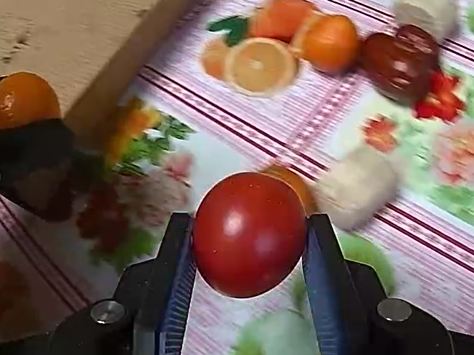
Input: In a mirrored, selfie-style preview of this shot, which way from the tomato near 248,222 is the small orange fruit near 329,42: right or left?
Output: left
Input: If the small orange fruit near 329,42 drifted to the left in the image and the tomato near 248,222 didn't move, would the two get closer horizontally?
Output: yes
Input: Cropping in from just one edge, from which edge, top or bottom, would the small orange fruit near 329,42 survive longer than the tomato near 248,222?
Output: bottom
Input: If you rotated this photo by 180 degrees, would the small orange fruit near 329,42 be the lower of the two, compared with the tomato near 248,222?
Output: yes
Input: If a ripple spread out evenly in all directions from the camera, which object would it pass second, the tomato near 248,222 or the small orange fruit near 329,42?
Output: the small orange fruit
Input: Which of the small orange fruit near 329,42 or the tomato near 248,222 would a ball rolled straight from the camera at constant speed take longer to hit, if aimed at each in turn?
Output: the small orange fruit
